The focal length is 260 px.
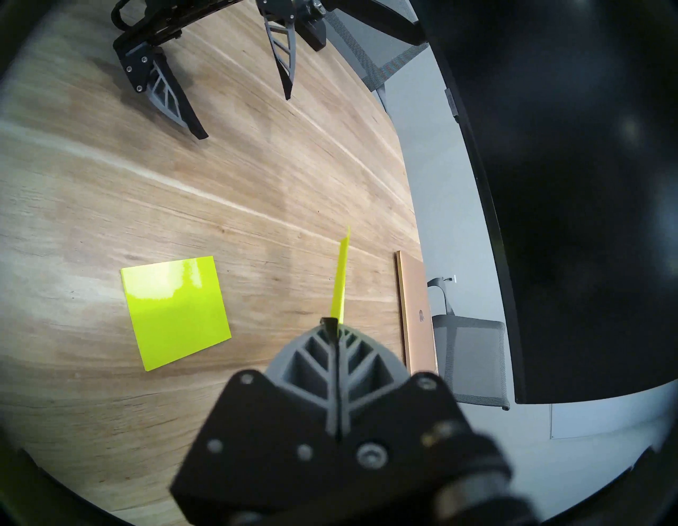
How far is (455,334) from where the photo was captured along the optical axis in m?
1.269

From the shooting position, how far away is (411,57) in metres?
0.944

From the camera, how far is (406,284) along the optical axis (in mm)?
582

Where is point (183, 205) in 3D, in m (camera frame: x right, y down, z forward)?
(-0.134, -0.045, 0.218)

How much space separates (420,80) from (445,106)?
0.440 metres

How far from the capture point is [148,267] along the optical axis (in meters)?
0.185

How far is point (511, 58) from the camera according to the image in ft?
0.885

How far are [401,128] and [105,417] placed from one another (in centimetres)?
308.0

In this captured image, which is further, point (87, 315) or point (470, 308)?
point (470, 308)

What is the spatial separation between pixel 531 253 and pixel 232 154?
14.05 inches

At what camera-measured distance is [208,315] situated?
0.215m

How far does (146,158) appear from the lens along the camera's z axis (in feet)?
0.640

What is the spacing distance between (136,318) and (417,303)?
57.9cm

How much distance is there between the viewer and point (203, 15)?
156 millimetres

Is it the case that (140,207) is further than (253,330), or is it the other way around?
(253,330)

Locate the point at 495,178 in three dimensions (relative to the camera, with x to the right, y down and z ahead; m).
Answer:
(0.198, -0.096, 0.297)

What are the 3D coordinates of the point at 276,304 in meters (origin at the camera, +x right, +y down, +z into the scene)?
(-0.065, 0.053, 0.285)

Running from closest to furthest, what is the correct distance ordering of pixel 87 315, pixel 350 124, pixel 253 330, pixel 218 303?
pixel 87 315 < pixel 218 303 < pixel 253 330 < pixel 350 124

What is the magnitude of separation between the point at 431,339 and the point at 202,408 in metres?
0.615

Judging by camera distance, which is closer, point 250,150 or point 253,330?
point 253,330

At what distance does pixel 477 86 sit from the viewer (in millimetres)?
301

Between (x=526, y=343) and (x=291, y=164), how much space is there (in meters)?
0.378

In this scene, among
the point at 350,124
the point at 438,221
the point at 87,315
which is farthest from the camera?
the point at 438,221
